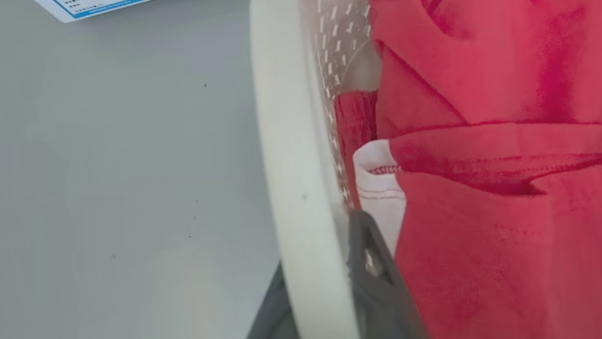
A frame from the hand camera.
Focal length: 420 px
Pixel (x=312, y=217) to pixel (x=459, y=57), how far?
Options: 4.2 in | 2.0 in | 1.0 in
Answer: 4.2 in
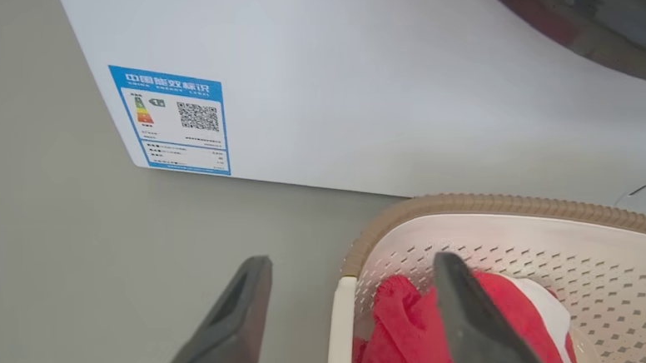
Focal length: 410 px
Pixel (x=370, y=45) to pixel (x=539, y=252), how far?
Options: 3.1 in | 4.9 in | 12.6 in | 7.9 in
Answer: 7.9 in
